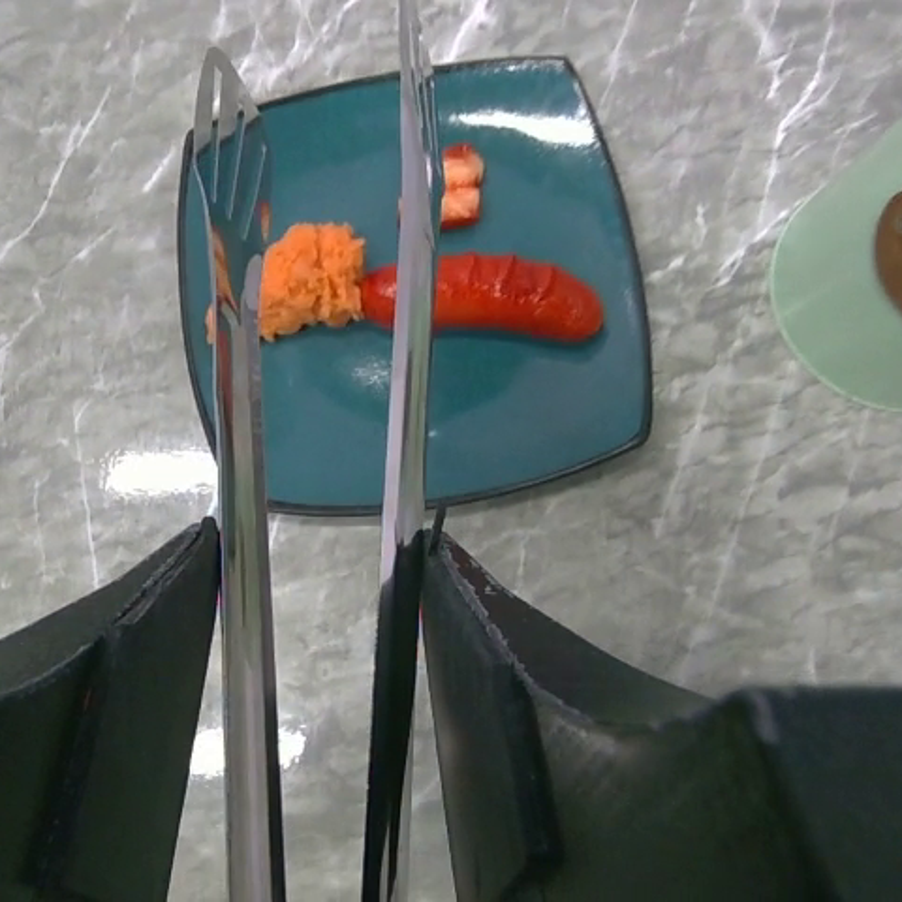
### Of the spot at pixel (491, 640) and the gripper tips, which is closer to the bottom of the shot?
The spot at pixel (491, 640)

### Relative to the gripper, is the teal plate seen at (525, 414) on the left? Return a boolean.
False

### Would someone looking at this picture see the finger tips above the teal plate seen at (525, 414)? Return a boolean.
False

